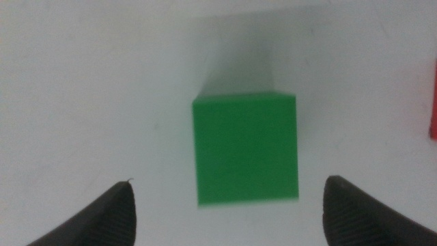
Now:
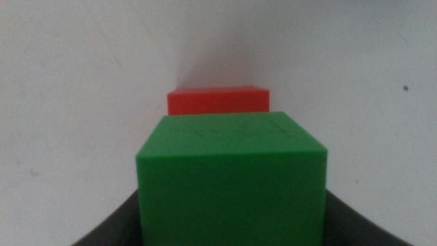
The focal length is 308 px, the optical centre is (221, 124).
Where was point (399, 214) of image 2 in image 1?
out of view
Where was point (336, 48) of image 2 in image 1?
out of view
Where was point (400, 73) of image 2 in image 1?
out of view
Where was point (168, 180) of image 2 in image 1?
moved
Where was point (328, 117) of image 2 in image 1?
out of view
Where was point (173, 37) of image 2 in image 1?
out of view
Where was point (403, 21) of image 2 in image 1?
out of view
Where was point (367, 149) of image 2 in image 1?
out of view
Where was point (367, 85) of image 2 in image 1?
out of view
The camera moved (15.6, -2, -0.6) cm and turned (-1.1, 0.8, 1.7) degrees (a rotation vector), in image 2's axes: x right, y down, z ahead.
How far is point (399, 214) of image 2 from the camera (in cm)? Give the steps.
Match in image 1: out of view, so can't triangulate
Depth ≈ 21.5 cm
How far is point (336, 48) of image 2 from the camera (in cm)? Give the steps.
Match in image 1: out of view, so can't triangulate
Depth ≈ 19.5 cm
